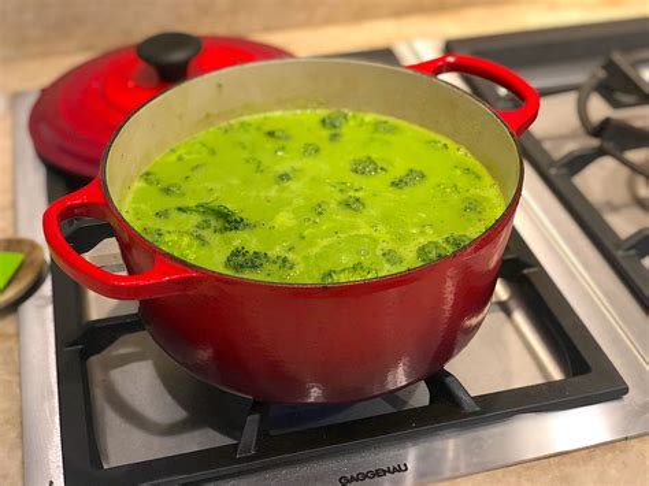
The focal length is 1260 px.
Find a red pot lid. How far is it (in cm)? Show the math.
Position in the image: (122, 91)
Opposite edges: (32, 137), (273, 47)
Apparent size = √((273 - 32)² + (137 - 47)²) = 257 px
Physical size ≈ 20.8 cm
Distance = focal length × physical size / apparent size = 1260 × 20.8 / 257 = 102.0 cm
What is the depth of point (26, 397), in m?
0.84
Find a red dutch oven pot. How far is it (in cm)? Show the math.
Position in the image: (315, 314)
Opposite edges: (77, 281), (520, 190)
Apparent size = √((520 - 77)² + (281 - 190)²) = 452 px
Physical size ≈ 27.6 cm
Distance = focal length × physical size / apparent size = 1260 × 27.6 / 452 = 76.9 cm
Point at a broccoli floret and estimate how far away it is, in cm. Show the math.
Position in the image: (219, 216)
Opposite edges: (177, 208), (253, 226)
Apparent size = √((253 - 177)² + (226 - 208)²) = 78 px
Physical size ≈ 5.3 cm
Distance = focal length × physical size / apparent size = 1260 × 5.3 / 78 = 85.6 cm
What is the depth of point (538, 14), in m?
1.30
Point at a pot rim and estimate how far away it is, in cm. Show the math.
Position in the image: (333, 284)
Opposite edges: (103, 181), (522, 177)
Apparent size = √((522 - 103)² + (181 - 177)²) = 419 px
Physical size ≈ 25.3 cm
Distance = focal length × physical size / apparent size = 1260 × 25.3 / 419 = 76.1 cm
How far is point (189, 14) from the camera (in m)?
1.23
